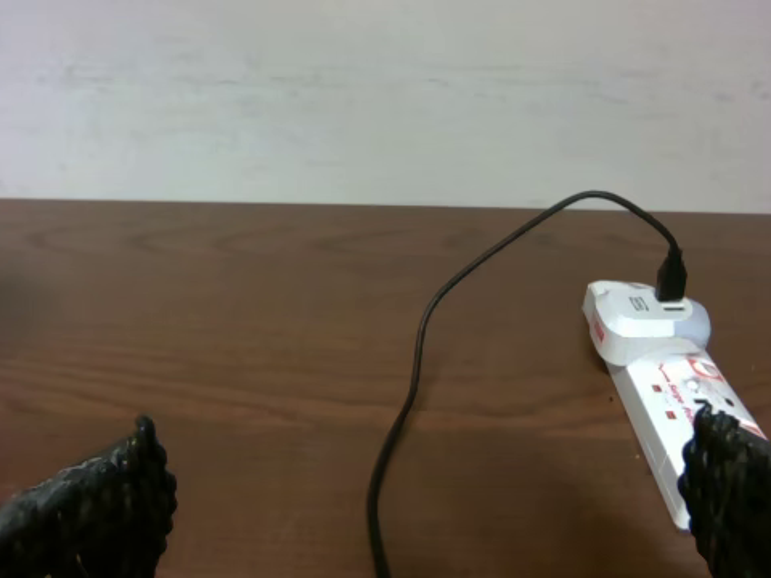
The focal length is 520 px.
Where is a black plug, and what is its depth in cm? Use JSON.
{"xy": [670, 289], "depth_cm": 33.5}
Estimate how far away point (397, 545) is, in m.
0.255
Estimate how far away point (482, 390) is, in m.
0.349
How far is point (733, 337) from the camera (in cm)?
39.6
